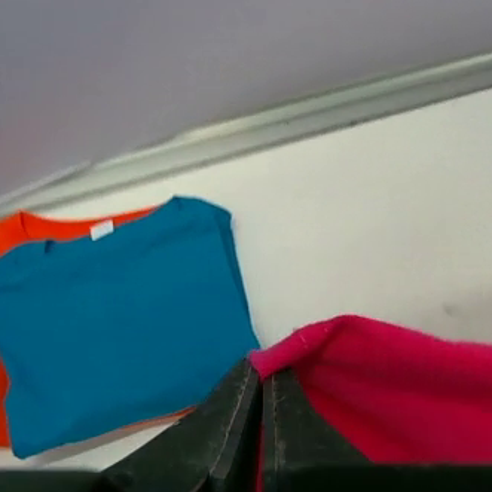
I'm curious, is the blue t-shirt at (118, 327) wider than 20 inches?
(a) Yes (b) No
(b) No
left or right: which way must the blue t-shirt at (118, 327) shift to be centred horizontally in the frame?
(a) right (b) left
(a) right
